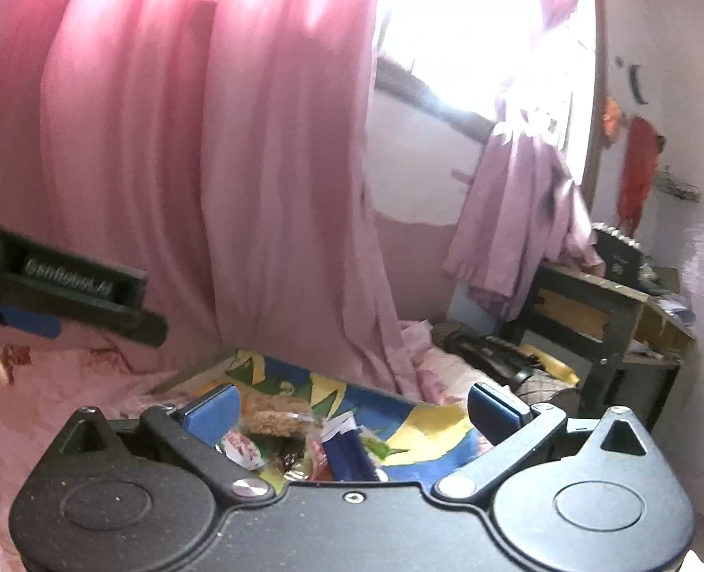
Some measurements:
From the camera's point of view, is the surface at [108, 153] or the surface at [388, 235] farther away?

The surface at [388, 235].

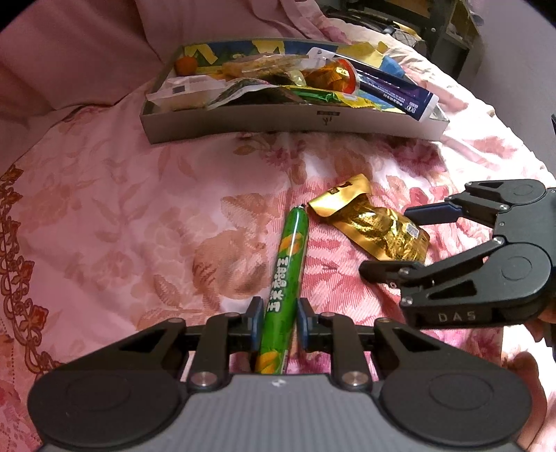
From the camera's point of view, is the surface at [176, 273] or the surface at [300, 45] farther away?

The surface at [300, 45].

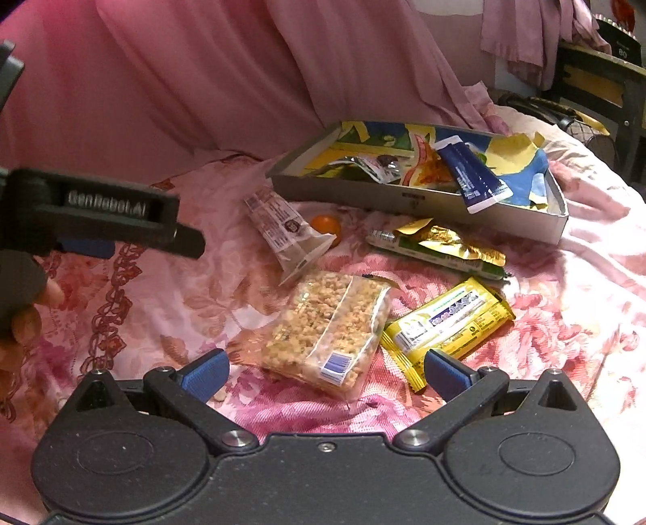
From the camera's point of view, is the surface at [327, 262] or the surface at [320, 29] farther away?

The surface at [320, 29].

